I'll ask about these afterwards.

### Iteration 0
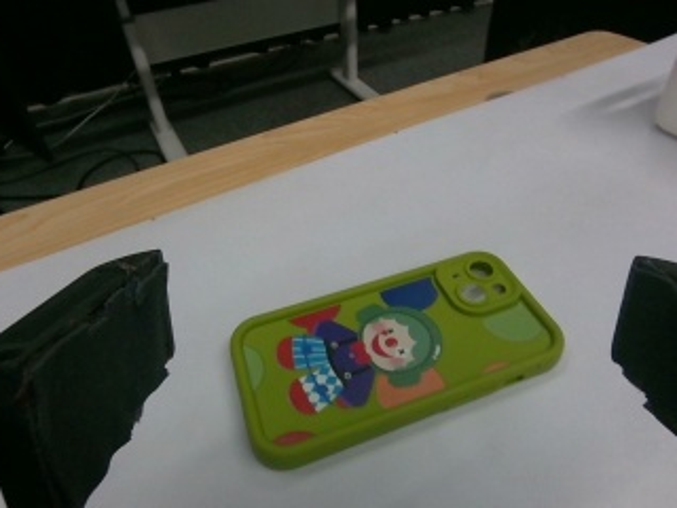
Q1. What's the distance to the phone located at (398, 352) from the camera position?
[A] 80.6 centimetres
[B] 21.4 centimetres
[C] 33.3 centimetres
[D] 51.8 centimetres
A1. B

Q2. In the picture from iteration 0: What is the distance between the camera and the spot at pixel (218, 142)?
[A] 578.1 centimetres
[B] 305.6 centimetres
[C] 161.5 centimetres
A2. C


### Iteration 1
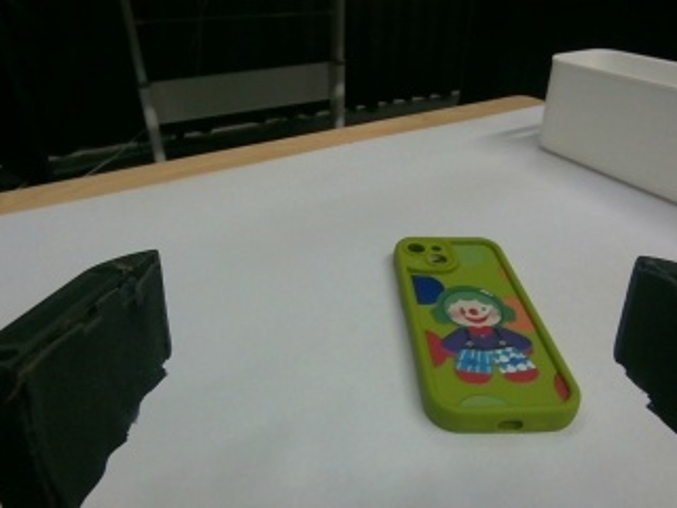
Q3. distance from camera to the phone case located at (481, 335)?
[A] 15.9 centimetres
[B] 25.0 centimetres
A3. B


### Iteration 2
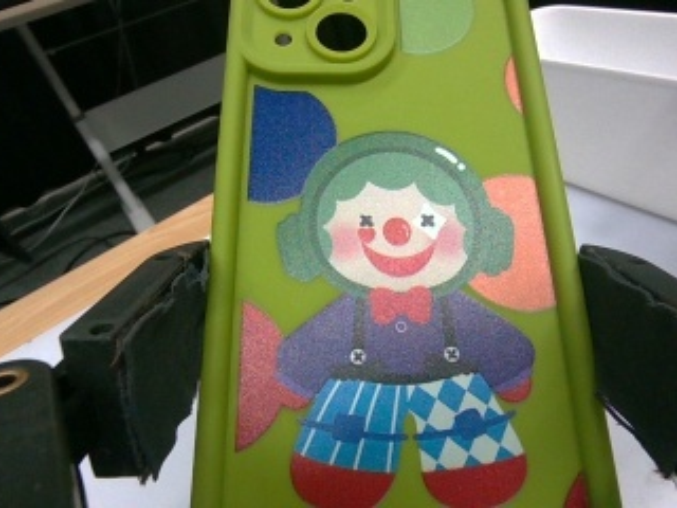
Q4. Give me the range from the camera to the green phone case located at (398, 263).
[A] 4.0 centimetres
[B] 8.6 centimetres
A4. B

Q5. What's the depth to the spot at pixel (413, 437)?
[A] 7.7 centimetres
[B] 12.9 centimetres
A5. A

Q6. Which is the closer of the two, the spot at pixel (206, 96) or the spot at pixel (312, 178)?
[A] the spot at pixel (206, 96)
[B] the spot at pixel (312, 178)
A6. B


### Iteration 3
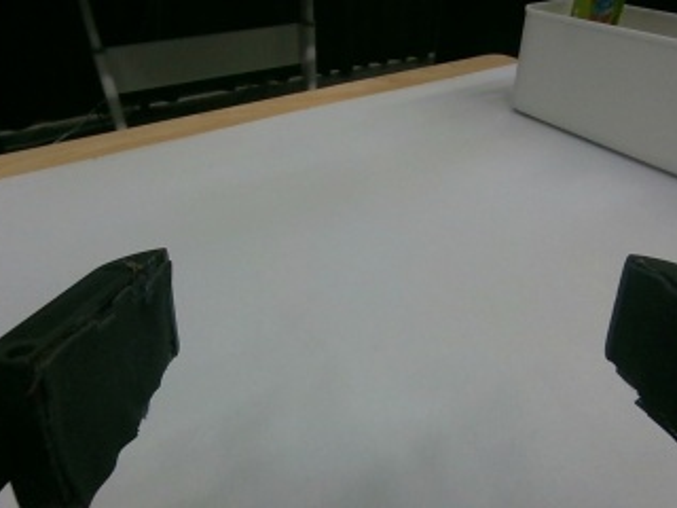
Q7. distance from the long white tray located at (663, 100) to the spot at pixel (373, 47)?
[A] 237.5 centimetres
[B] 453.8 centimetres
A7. A

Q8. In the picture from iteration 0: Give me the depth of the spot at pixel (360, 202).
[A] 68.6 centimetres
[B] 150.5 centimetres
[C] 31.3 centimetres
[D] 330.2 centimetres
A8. C

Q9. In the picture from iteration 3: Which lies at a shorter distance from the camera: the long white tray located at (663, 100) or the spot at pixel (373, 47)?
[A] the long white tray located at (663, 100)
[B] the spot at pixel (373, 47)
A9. A

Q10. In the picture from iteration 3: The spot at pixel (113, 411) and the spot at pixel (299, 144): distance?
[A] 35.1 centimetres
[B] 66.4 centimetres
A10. A

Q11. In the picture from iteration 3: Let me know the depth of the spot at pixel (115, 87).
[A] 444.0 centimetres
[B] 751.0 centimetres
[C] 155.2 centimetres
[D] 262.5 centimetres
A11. C

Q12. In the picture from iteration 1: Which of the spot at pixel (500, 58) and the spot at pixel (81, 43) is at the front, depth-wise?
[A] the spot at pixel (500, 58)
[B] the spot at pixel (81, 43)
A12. A

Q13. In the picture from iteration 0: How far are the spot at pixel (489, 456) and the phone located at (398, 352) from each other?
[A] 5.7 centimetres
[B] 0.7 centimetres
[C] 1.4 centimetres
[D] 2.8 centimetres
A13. A

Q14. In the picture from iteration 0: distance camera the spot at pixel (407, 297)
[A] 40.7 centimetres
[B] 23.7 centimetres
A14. B

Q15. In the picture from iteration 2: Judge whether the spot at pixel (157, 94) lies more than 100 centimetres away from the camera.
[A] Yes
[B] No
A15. A

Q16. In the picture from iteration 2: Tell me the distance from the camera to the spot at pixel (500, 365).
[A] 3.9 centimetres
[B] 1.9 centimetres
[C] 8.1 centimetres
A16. C

